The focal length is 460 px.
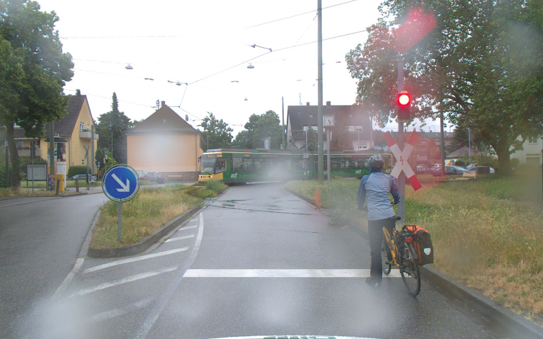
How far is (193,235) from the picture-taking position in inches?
402

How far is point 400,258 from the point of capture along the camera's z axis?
19.2 feet

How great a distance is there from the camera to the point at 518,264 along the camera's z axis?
246 inches

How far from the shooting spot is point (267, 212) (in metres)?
15.3

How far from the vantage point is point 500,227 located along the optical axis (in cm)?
731

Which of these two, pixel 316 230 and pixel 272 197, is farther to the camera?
pixel 272 197

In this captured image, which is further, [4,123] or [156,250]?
[4,123]

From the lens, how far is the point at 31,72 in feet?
92.9

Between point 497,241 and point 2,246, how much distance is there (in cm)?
952

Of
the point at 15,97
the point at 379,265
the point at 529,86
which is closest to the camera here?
the point at 379,265

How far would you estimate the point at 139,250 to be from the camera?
839 cm

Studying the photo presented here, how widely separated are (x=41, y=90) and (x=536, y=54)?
27.4 meters

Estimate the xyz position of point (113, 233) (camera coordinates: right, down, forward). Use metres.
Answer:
(-3.13, 1.22, 8.78)

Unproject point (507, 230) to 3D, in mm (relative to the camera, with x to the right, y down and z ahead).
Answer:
(3353, 881, 6615)

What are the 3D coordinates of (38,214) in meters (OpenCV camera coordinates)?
(-4.21, 0.81, 8.11)

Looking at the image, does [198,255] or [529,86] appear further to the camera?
[529,86]

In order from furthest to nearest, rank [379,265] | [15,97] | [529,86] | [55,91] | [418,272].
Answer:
[55,91], [15,97], [529,86], [379,265], [418,272]

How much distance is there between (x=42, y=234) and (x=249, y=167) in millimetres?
35838

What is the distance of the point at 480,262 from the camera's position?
21.2 ft

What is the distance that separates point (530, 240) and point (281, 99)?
64347 millimetres

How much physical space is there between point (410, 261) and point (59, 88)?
26579 mm

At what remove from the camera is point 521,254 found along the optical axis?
21.6 ft

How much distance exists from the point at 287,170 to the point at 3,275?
4281cm
